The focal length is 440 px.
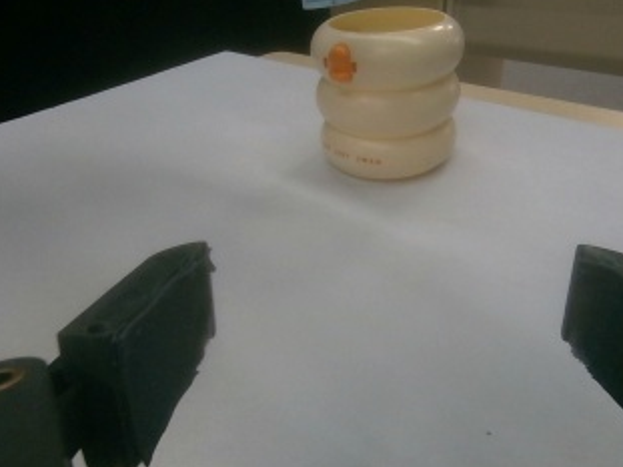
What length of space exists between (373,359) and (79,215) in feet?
0.781

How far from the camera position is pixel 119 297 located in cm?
7.3

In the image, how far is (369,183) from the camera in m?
0.313

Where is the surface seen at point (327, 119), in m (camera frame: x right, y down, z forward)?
(0.012, -0.080, 0.307)

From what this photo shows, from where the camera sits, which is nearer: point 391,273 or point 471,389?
point 471,389

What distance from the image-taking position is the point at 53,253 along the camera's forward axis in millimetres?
286

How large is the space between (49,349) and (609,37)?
1.671m

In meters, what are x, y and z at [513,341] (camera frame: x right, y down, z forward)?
(0.093, 0.050, 0.192)

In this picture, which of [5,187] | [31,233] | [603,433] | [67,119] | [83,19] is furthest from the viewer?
[83,19]

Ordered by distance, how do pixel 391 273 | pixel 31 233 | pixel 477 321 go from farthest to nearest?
pixel 31 233, pixel 391 273, pixel 477 321

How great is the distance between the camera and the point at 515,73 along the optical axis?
1.555m

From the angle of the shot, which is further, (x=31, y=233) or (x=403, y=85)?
(x=31, y=233)

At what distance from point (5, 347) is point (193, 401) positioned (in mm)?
108

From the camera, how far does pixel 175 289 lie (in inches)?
3.04

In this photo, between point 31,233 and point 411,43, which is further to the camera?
point 31,233

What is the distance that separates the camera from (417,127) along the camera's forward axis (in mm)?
282

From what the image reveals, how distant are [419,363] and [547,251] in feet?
0.356

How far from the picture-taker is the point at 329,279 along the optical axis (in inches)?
9.39

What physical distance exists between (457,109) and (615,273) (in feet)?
1.177

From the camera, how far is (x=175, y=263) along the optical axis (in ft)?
0.270

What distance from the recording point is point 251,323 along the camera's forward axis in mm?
220

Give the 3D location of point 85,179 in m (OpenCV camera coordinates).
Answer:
(-0.179, -0.043, 0.361)

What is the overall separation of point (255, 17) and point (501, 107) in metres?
0.705
